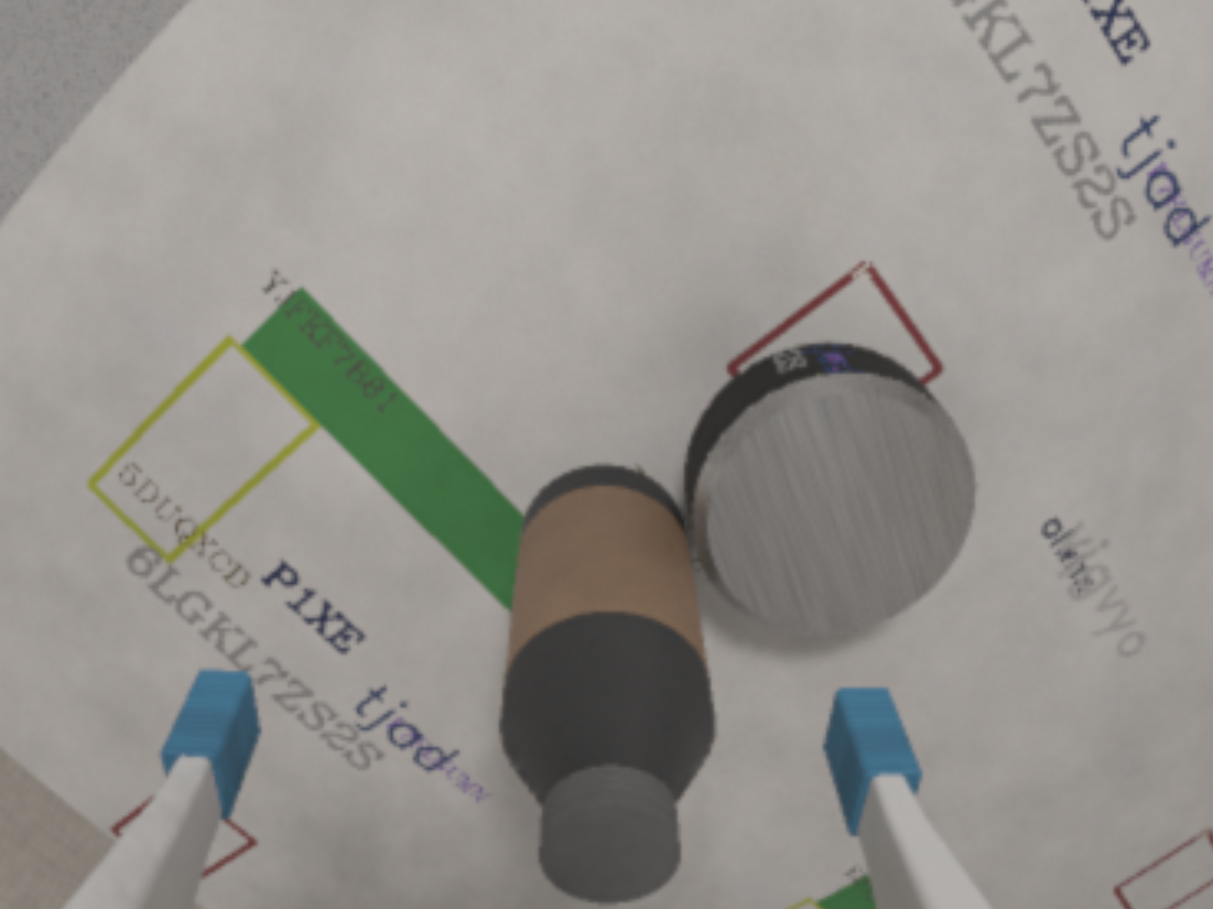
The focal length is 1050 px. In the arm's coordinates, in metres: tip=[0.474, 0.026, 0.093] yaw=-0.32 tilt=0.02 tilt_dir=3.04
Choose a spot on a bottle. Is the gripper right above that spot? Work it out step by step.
Bottle: at (606, 682)
Where the gripper would land: (563, 344)
Error right in the image ≈ 0.012 m
Error up in the image ≈ -0.043 m
Image right, in the arm's axes = (cos(yaw), sin(yaw)) = (cos(-0.32), sin(-0.32)) = (0.949, -0.315)
Image up, in the arm's axes = (-sin(yaw), cos(yaw)) = (0.315, 0.949)
Move = error right × image right + error up × image up = 0.012 × (0.949, -0.315) + (-0.043) × (0.315, 0.949) = (-0.002, -0.045) m
Target = tip + move = (0.474, 0.026) + (-0.002, -0.045) = (0.472, -0.019) m
Length of the move = √((-0.002)² + (-0.045)²) = 0.045 m
Lined up (within 0.02 m)? 0.045 ≥ 0.02, so no
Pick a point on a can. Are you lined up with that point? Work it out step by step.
Can: at (827, 490)
Where the gripper would land: (563, 344)
Error right in the image ≈ 0.075 m
Error up in the image ≈ -0.028 m
Image right, in the arm's axes = (cos(yaw), sin(yaw)) = (cos(-0.32), sin(-0.32)) = (0.949, -0.315)
Image up, in the arm's axes = (-sin(yaw), cos(yaw)) = (0.315, 0.949)
Move = error right × image right + error up × image up = 0.075 × (0.949, -0.315) + (-0.028) × (0.315, 0.949) = (0.062, -0.050) m
Target = tip + move = (0.474, 0.026) + (0.062, -0.050) = (0.536, -0.024) m
Length of the move = √(0.062² + (-0.050)²) = 0.080 m
Lined up (within 0.02 m)? 0.080 ≥ 0.02, so no
